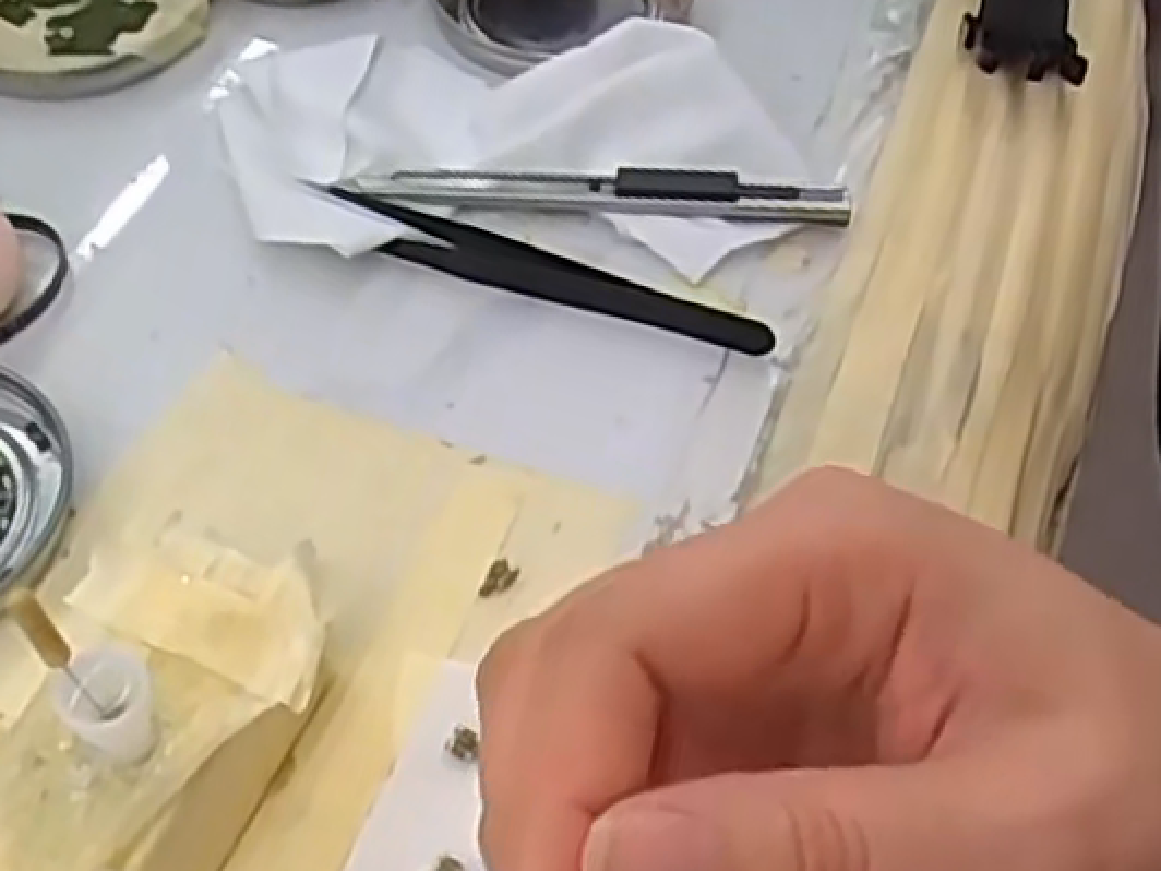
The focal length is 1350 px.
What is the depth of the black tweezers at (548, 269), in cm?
33.5
